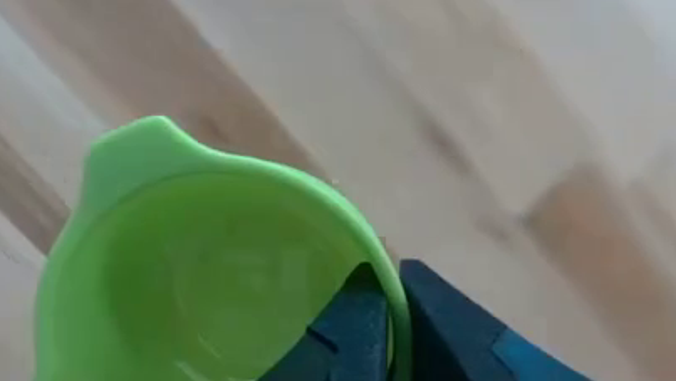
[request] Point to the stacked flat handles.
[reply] Can't see any stacked flat handles.
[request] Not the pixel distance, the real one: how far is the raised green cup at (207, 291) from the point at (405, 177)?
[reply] 9.9 cm.
